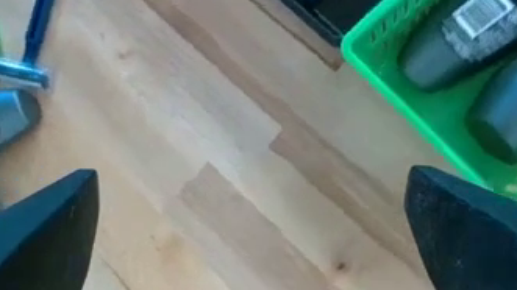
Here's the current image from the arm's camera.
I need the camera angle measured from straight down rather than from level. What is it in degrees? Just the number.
11
